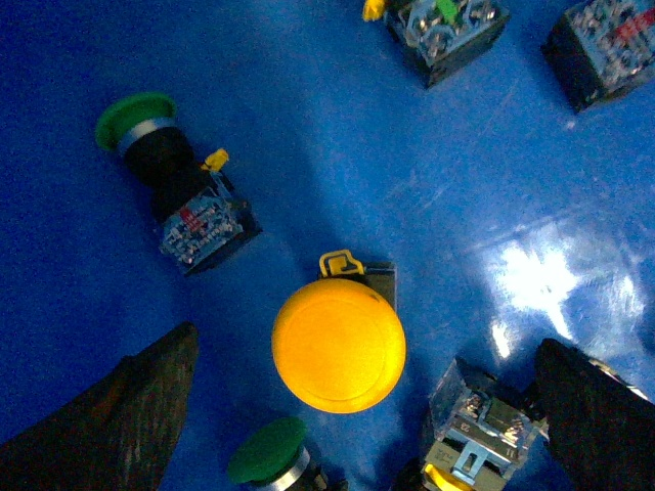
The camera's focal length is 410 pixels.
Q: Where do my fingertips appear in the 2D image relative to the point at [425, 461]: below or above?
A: above
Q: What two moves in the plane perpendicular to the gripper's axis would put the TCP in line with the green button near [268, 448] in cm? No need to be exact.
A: left: 3, then down: 9
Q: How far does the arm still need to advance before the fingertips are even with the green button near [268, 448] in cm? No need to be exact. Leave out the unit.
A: 3
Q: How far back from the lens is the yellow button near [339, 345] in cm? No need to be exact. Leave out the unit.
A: 11
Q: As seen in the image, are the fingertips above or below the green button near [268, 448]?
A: above
